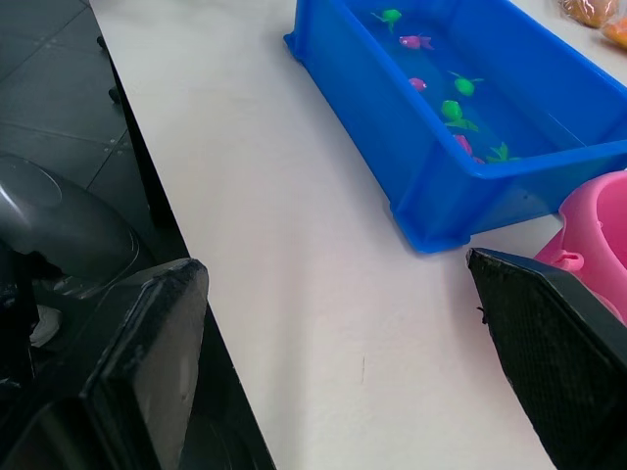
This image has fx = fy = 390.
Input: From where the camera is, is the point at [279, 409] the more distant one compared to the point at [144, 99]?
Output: nope
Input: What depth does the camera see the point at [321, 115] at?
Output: 32 cm
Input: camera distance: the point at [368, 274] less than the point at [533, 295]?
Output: nope
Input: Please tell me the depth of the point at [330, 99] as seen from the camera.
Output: 33 cm
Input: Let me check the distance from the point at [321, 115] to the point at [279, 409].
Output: 23 cm
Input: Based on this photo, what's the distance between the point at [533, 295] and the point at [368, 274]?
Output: 17 cm
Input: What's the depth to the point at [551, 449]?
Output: 7 cm
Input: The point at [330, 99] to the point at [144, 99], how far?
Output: 15 cm
